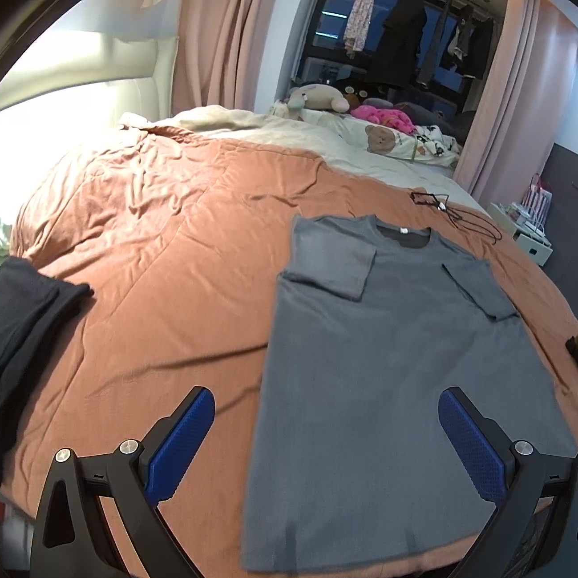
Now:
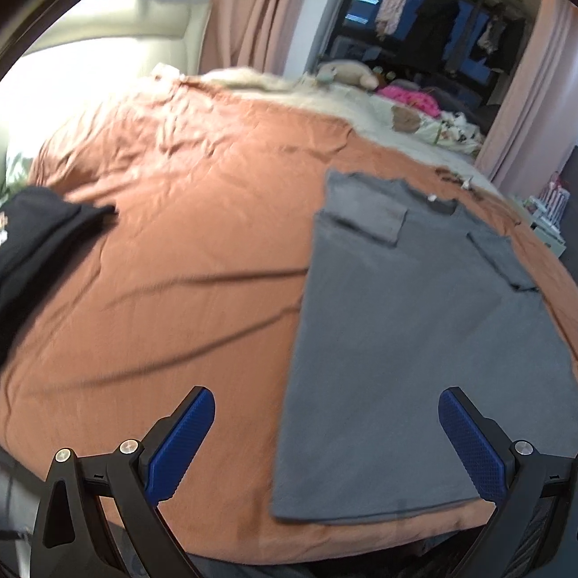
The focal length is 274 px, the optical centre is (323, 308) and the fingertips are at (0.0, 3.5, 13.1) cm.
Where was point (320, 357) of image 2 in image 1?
[278, 436]
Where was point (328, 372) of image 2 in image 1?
[285, 449]
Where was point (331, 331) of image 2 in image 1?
[289, 408]
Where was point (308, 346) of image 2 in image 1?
[266, 427]
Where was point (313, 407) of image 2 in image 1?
[273, 482]
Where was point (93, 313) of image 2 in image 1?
[82, 399]
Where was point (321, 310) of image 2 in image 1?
[279, 388]
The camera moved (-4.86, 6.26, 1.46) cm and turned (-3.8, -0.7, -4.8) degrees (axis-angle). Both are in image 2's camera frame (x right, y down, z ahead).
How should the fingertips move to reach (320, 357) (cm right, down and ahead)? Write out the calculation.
Match in image 1: (278, 436)
Lens distortion: too large to triangulate
Depth by eye ≈ 24.3 cm
Right of the camera = (x - centre x) * depth / focal length = (320 - 323) * 24.3 / 274 = -0.3 cm
Down from the camera = (y - centre y) * depth / focal length = (357 - 308) * 24.3 / 274 = 4.3 cm
Offset = (right, down, depth) - fingertips = (-0.3, 4.3, 24.3) - (0.0, 3.5, 13.1) = (-0.3, 0.8, 11.2) cm
Would closing now pinch that exact spot? no
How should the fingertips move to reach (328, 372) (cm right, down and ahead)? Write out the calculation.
Match in image 1: (285, 449)
Lens distortion: too large to triangulate
Depth by eye ≈ 23.6 cm
Right of the camera = (x - centre x) * depth / focal length = (328 - 323) * 23.6 / 274 = 0.4 cm
Down from the camera = (y - centre y) * depth / focal length = (372 - 308) * 23.6 / 274 = 5.5 cm
Offset = (right, down, depth) - fingertips = (0.4, 5.5, 23.6) - (0.0, 3.5, 13.1) = (0.4, 2.0, 10.5) cm
Would closing now pinch that exact spot? no
